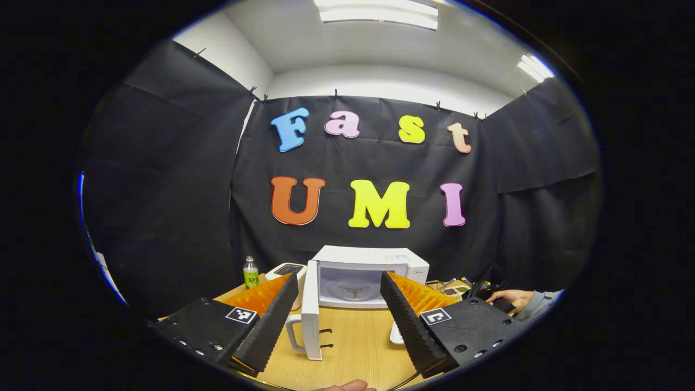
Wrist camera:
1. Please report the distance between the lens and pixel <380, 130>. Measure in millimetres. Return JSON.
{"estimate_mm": 1026}
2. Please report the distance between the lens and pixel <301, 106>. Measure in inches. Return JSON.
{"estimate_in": 40.5}
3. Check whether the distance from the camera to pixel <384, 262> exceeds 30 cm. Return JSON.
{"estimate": true}
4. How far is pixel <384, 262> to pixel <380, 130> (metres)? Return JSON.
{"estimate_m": 0.892}
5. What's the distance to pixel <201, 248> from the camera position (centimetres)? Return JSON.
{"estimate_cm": 64.3}
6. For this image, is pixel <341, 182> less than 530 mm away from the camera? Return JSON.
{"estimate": false}
